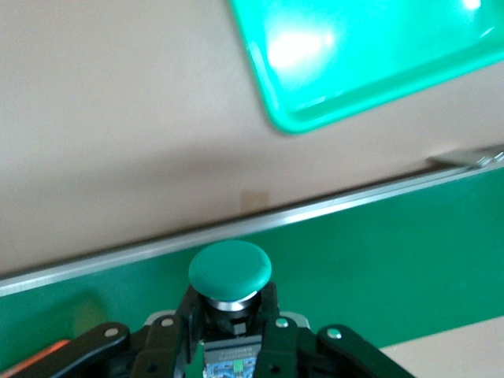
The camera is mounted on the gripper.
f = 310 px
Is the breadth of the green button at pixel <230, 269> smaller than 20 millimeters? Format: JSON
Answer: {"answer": false}
